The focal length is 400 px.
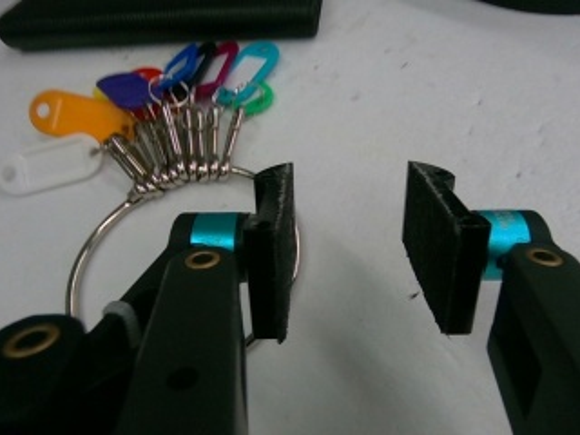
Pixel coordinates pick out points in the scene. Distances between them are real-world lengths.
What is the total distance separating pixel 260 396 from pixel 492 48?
190 millimetres

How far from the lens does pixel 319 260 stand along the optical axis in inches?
5.57

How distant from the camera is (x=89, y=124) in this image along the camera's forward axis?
0.19 metres

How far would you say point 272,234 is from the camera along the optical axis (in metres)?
0.08

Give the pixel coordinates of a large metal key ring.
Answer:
[107,245]

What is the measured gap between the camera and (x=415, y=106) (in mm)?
175

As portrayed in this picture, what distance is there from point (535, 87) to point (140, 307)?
0.605 feet

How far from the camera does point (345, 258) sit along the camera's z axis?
0.460 ft

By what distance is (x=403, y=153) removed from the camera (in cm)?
16.2

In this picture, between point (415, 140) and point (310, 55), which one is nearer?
point (415, 140)

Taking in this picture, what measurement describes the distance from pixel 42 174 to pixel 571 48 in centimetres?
25.8

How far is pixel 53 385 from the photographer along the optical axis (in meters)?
0.05

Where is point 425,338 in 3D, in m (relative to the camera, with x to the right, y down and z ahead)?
(0.042, 0.038, 0.121)

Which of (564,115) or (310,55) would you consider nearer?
(564,115)

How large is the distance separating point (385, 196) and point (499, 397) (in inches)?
3.04

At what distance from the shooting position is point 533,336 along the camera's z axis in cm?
6.0

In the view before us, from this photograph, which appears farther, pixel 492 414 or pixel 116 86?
pixel 116 86

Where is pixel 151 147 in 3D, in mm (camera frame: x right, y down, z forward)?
(-59, -30, 174)
